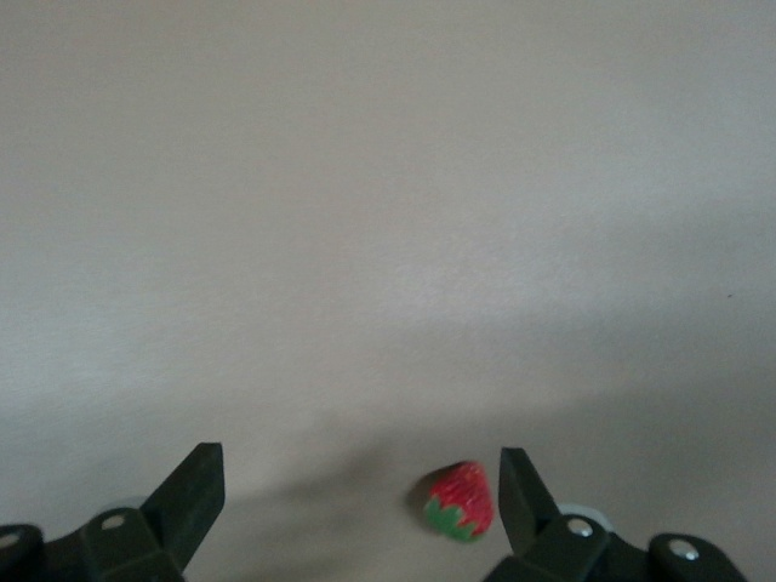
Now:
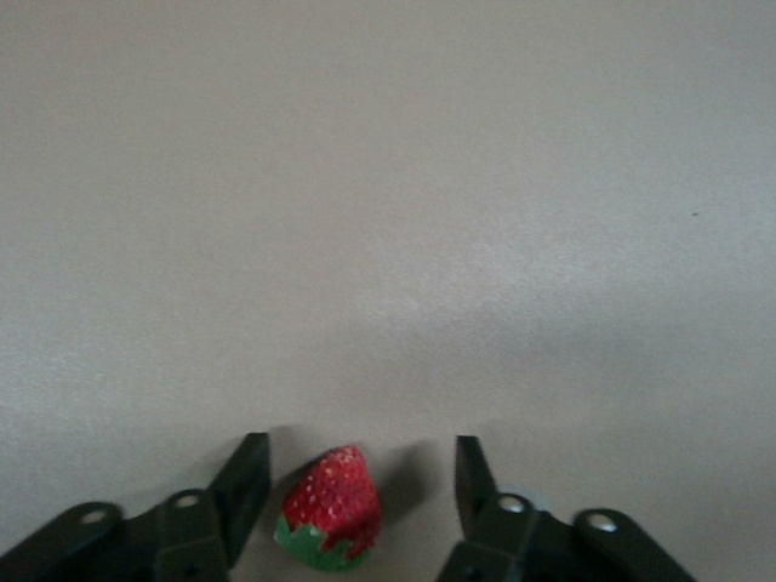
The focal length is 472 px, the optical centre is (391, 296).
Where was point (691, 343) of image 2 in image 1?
[721, 397]
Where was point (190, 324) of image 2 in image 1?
[372, 370]
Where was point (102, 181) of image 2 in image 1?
[314, 268]
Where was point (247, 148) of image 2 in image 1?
[410, 245]
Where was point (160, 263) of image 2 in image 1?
[352, 327]
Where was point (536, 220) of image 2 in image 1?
[610, 300]
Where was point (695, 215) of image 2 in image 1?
[732, 298]
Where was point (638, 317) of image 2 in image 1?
[682, 375]
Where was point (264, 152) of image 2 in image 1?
[421, 248]
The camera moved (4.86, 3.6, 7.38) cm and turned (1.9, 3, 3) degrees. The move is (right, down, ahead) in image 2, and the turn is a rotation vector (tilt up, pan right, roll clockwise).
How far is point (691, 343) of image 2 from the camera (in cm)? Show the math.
Match in image 1: (721, 397)
Lens distortion: small
With the camera's turn undone = (721, 397) rotated by (-1.9, -3, -3) degrees = (693, 393)
Shift in y = 393 - 343 = 50 px
Pixels from centre = 393 - 296 = 97 px
Depth = (focal length * move down - pixels from centre * move ahead) / shift = (472 * 3.6 - 97 * 7.38) / 50 = (1699.2 - 715.86) / 50 = 983.34 / 50 = 19.7 cm
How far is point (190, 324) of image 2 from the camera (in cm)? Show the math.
Match in image 1: (372, 370)
Lens distortion: small
With the camera's turn undone = (372, 370) rotated by (-1.9, -3, -3) degrees = (351, 388)
Shift in x = 351 - 190 = 161 px
Pixels from centre = 351 - 391 = -40 px
Depth = (focal length * move right - pixels from centre * move ahead) / shift = (472 * 4.86 - (-40) * 7.38) / 161 = (2293.92 - (-295.2)) / 161 = 2589.12 / 161 = 16.1 cm
